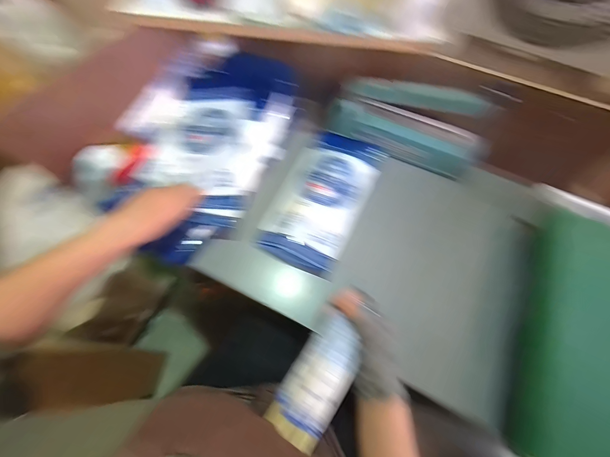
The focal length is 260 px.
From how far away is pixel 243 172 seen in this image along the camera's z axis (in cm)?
52.2

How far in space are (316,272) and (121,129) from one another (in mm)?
509

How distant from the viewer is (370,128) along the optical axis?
1.838 feet

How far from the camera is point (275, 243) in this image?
0.467 m

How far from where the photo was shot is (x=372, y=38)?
1.490ft

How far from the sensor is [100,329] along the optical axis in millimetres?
851

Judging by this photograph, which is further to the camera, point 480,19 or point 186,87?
point 186,87

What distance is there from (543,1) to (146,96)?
74.5cm

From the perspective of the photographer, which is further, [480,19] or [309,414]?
[480,19]

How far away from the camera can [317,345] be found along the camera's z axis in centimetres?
33.7

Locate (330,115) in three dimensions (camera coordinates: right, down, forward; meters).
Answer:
(0.056, -0.248, 0.566)

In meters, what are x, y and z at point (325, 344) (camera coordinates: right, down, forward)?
(0.026, 0.150, 0.335)

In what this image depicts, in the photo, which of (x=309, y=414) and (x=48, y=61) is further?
(x=48, y=61)

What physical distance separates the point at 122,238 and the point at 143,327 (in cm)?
71.9

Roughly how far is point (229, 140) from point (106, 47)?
4.641ft

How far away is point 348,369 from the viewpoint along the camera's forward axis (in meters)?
0.324

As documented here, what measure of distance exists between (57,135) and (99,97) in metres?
0.303

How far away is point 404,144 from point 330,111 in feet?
0.568

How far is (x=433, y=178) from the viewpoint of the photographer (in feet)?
1.718

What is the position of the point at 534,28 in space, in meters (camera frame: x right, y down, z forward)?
(0.386, -0.336, 0.433)

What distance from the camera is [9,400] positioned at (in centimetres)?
27.2

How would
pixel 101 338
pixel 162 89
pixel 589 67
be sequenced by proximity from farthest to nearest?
pixel 101 338 → pixel 162 89 → pixel 589 67

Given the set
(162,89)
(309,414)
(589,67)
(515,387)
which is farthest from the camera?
(162,89)
